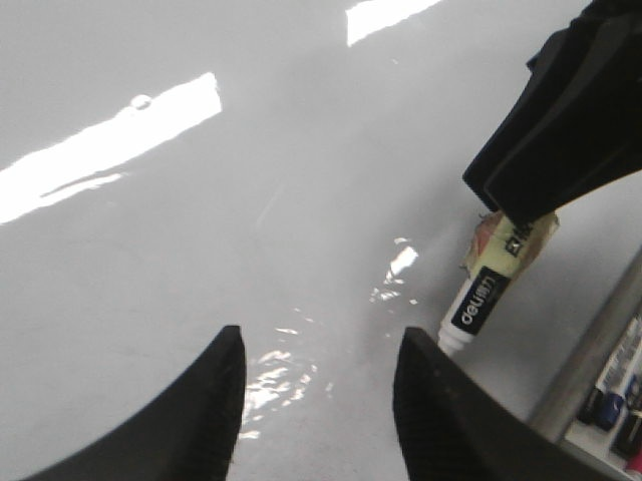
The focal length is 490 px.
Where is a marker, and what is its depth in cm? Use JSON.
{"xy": [505, 248], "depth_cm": 19.1}
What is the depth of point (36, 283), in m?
0.19
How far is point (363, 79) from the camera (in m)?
0.30
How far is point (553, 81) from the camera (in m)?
0.19
